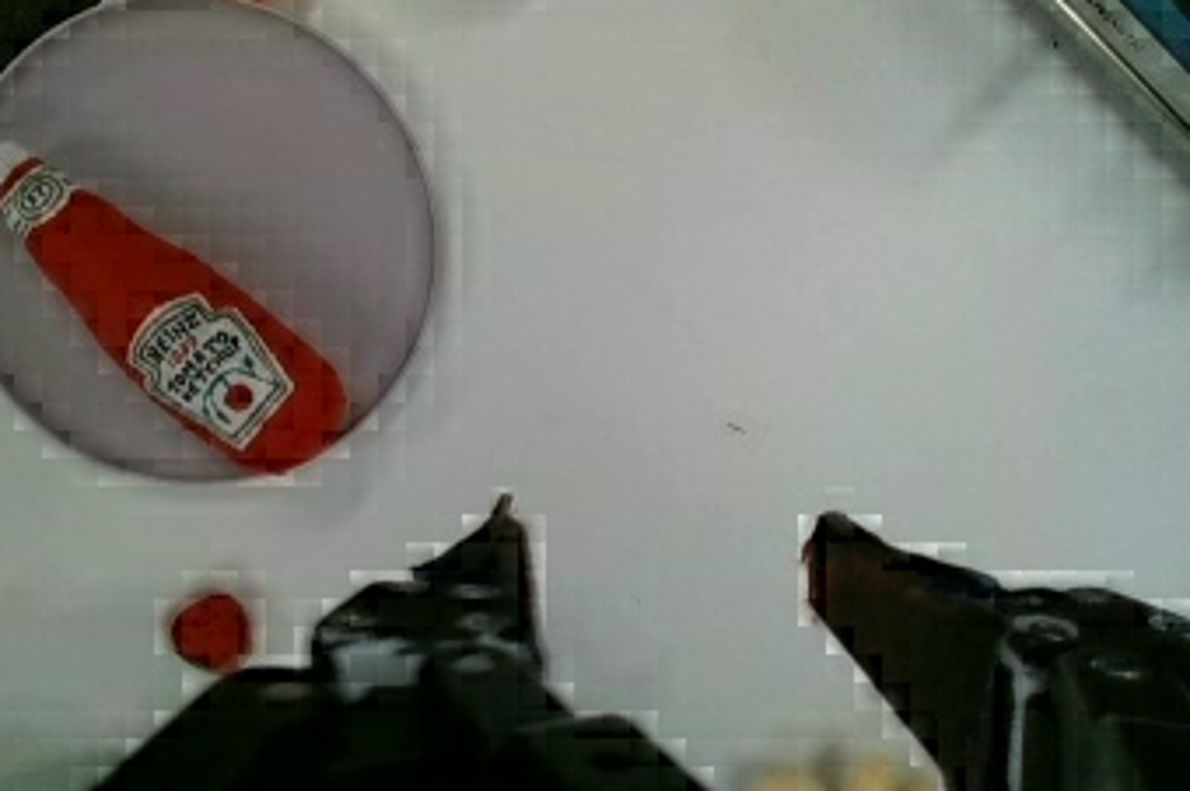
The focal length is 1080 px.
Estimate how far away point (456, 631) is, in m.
0.120
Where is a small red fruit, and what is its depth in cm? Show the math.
Location: (211, 628)
Edge pixels: (169, 631), (250, 631)
Span in the image = 250 - 169 = 81 px
Actual span: about 4.2 cm
Distance from the camera = focal length * actual span / span in the image = 1080 * 4.2 / 81 = 56.0 cm
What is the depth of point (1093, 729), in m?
0.091
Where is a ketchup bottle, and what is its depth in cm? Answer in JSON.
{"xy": [169, 337], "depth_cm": 50.9}
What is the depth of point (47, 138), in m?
0.536
